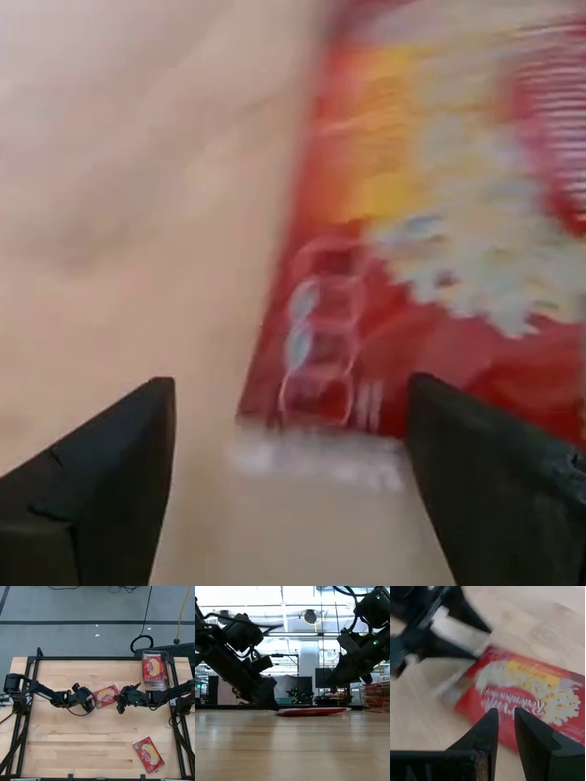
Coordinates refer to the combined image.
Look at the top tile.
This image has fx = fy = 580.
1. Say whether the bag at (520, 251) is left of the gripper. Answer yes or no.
No.
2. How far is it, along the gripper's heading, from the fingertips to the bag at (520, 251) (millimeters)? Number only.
19
